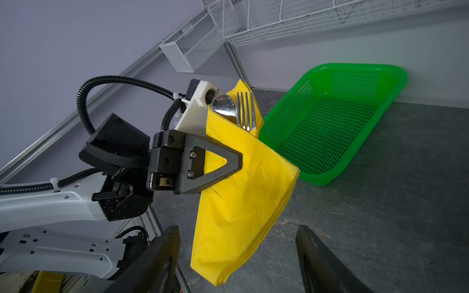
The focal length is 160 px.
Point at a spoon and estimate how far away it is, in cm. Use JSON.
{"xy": [224, 106], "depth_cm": 18.9}
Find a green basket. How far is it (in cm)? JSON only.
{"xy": [355, 66], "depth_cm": 48.6}
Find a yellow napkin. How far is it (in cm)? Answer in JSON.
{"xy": [240, 202], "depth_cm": 15.3}
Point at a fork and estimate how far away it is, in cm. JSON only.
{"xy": [248, 112], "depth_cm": 17.5}
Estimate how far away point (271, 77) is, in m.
0.768
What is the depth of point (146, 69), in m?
0.600
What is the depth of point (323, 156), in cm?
45.9
